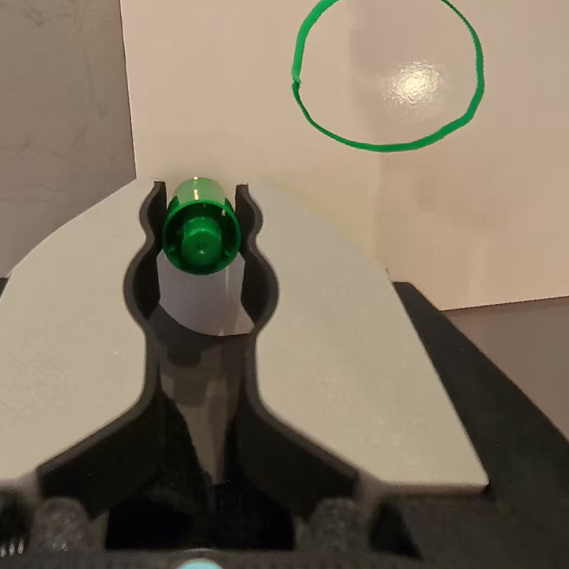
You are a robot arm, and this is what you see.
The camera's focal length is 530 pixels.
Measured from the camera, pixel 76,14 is 13.5 centimetres away.
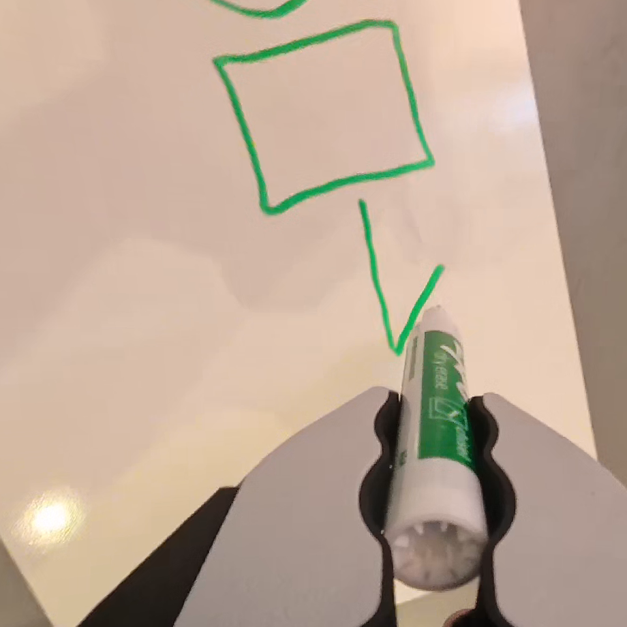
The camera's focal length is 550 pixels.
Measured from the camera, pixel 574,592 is 6.3 centimetres away.
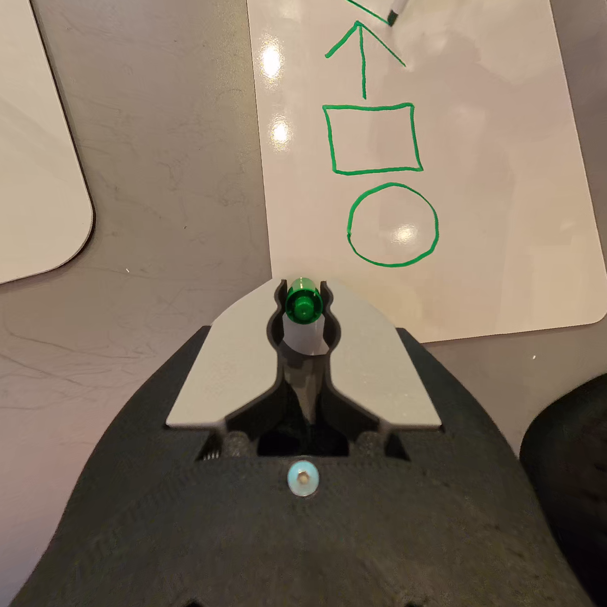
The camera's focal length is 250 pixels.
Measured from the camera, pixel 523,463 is 15.4 centimetres away.
